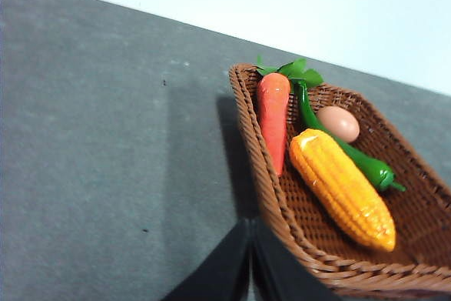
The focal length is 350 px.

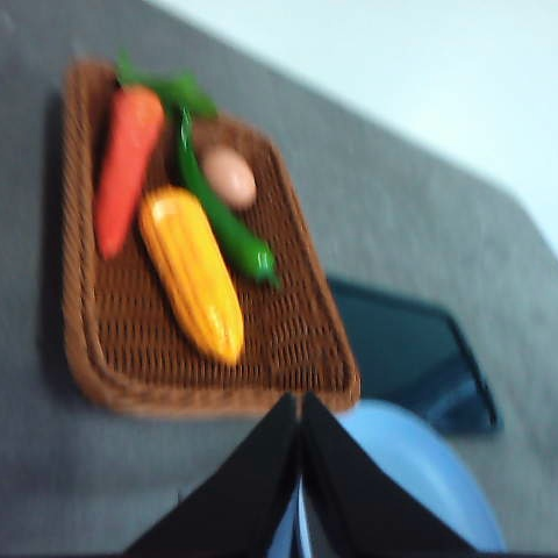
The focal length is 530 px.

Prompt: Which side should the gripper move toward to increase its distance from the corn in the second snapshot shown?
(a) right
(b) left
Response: (a)

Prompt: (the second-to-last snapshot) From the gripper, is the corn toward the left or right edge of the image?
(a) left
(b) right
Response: (b)

